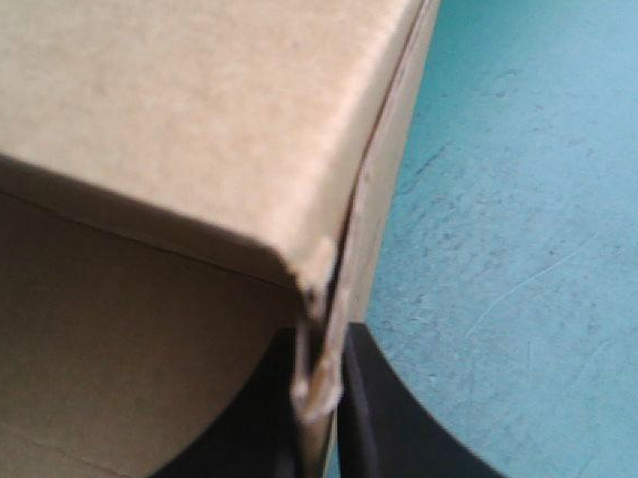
Verify: the spot at pixel (250, 456) has smaller depth from the camera than the spot at pixel (575, 466).
Answer:
Yes.
What's the depth of the spot at pixel (387, 402) in this frame?
Answer:
0.088 m.
What is the depth value of the spot at pixel (546, 303)?
Answer:
0.272 m.
